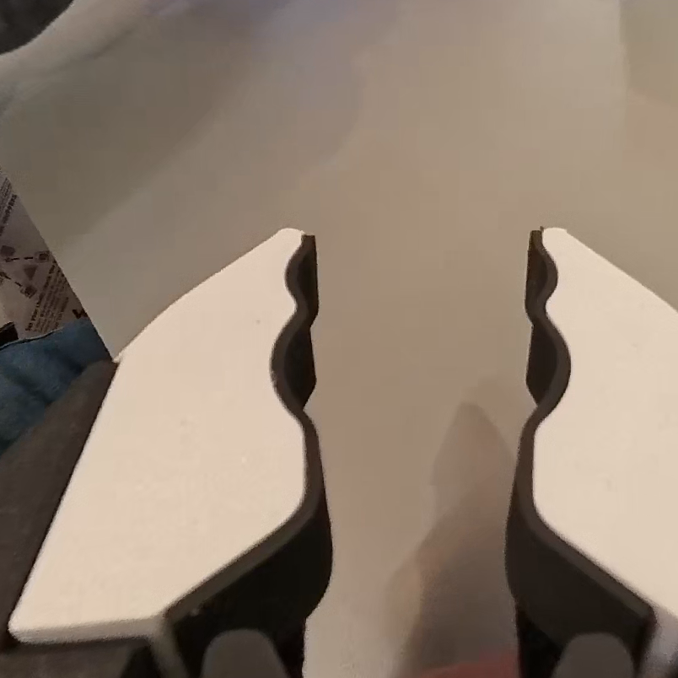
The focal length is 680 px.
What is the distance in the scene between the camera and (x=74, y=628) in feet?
0.220

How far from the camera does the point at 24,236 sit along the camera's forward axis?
72.9cm

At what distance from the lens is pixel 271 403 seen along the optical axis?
0.088 metres

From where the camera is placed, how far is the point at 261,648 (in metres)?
0.063

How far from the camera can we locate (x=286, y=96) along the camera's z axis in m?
0.305

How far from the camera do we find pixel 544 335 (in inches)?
3.81
